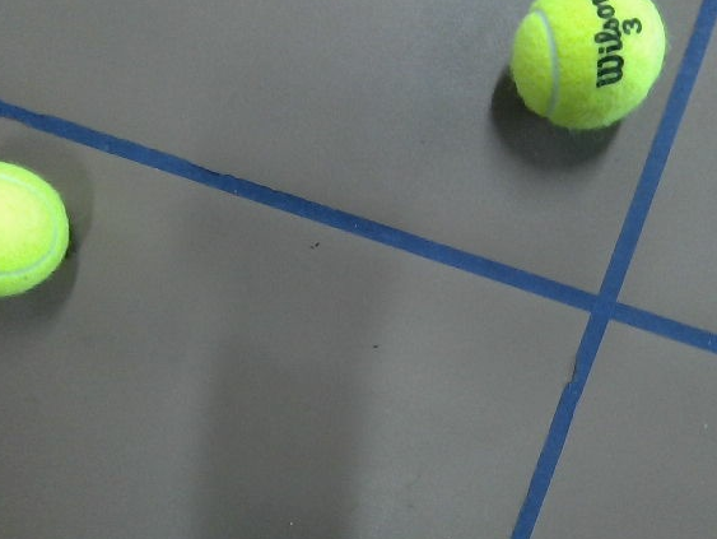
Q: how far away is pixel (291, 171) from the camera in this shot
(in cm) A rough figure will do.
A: Around 33 cm.
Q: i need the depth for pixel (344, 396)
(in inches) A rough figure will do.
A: Around 13 in.
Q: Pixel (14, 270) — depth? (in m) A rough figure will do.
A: Around 0.29 m.
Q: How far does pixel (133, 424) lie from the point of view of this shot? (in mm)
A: Around 339 mm.
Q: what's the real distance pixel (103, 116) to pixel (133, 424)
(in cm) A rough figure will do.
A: Around 18 cm.
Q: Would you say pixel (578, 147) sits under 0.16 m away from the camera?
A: No.
